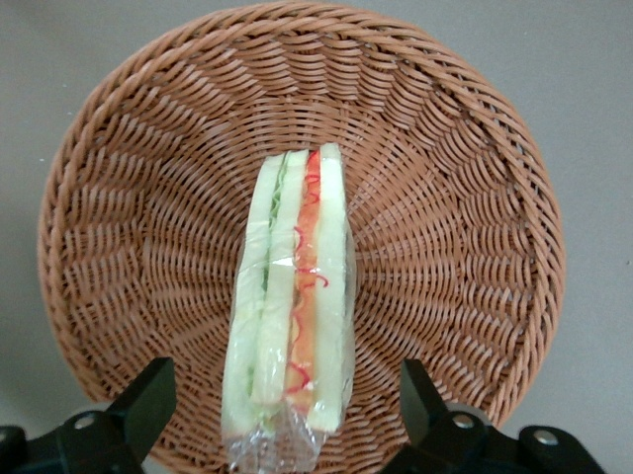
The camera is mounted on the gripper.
Can you tell me whether the surface at 359,85 or the sandwich @ 293,301 is closer to the camera?
Answer: sandwich @ 293,301
Which of these is closer to the viewer: the surface at 99,87 or the round reddish-brown wicker basket @ 456,228?
Answer: surface at 99,87
Estimate how far from the lens the surface at 439,205 is. (Unit: centimeters) A rough figure will do. Number only.
Answer: 24
Need to know how much deeper the surface at 73,280 is than the surface at 521,193. (Unit: centimeters) A rough figure will do. Number only.
Answer: 4
What is the depth value of the surface at 448,219? (Unit: centimeters) A rough figure will do. Number only.
Answer: 24
Camera distance of the surface at 403,222? (Unit: centimeters) A rough figure will do. Number only.
Answer: 24
Can you estimate how far the round reddish-brown wicker basket @ 456,228 is from the surface at 73,280? (Unit: centimeters) A rough figure will do. Number only.
Answer: 24
